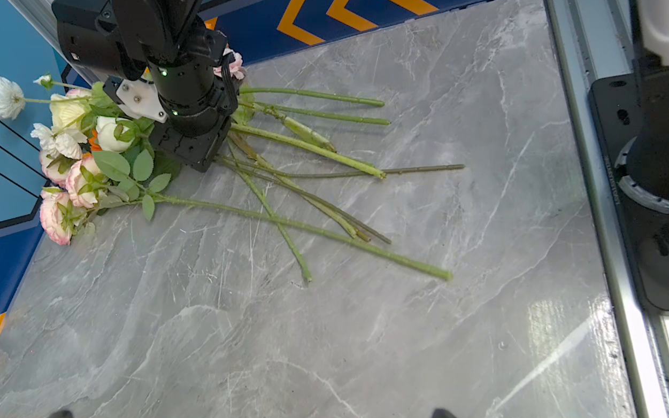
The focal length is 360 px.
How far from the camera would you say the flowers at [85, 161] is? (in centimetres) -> 46.6
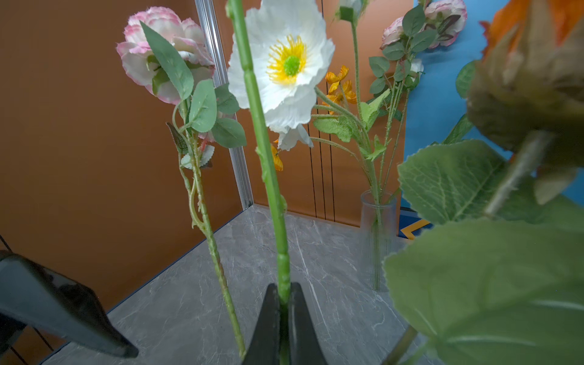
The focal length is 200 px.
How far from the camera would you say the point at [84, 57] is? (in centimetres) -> 48.1
